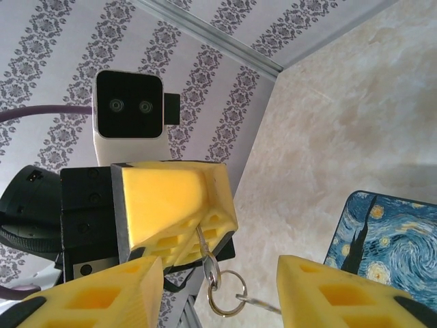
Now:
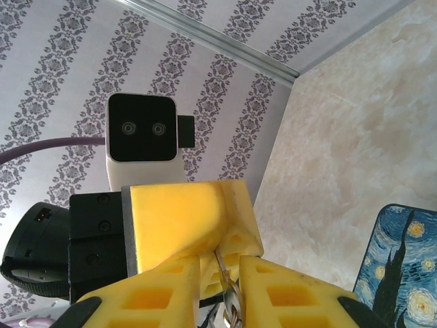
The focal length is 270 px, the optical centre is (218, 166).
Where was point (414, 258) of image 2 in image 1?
[373, 236]
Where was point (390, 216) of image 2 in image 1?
[356, 201]
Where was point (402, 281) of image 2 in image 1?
[363, 256]
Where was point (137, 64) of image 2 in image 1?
[123, 50]
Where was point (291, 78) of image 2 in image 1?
[274, 72]
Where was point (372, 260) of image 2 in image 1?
[340, 239]
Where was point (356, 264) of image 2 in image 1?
[326, 245]
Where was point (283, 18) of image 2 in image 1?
[269, 13]
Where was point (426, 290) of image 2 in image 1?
[381, 263]
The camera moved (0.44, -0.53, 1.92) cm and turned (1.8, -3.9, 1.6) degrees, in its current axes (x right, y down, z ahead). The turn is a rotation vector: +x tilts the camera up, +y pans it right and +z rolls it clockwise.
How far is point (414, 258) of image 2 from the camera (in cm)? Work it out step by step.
Match in image 1: (373, 236)
Lens distortion: small
Without the rotation = (373, 236) rotated by (-1.8, 3.9, -1.6) degrees = (402, 244)
Disparity in y = 244 - 258 = -14 px
Pixels from centre = 244 - 166 = 78 px
Depth = (focal length · move down - pixels from centre · move ahead) / disparity = (270 · (-0.53) - 78 · 1.92) / (-14) = (-143.1 - 149.76) / (-14) = -292.86 / (-14) = 20.9 cm
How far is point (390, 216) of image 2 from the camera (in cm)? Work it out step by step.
Match in image 1: (356, 201)
Lens distortion: small
Without the rotation = (356, 201) rotated by (-1.8, 3.9, -1.6) degrees = (382, 207)
Disparity in y = 207 - 216 = -9 px, too small to triangulate
Depth ≈ 23.5 cm
